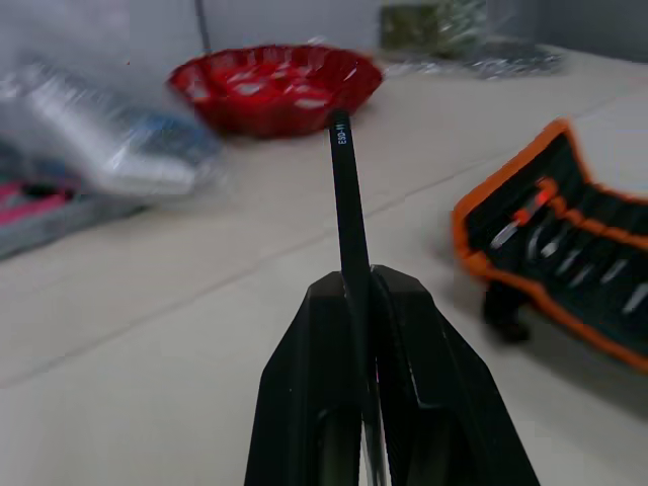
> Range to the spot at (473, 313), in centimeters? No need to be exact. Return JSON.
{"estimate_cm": 21}
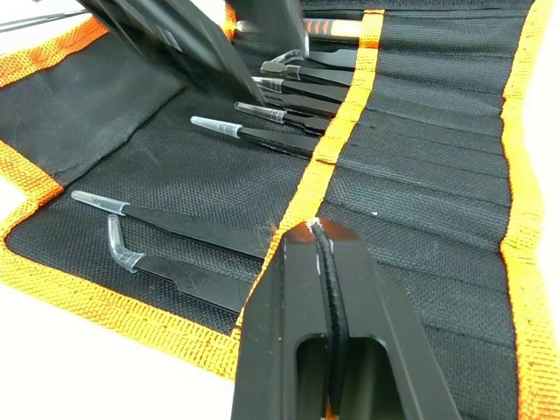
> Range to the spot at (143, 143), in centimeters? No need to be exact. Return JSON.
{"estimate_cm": 15}
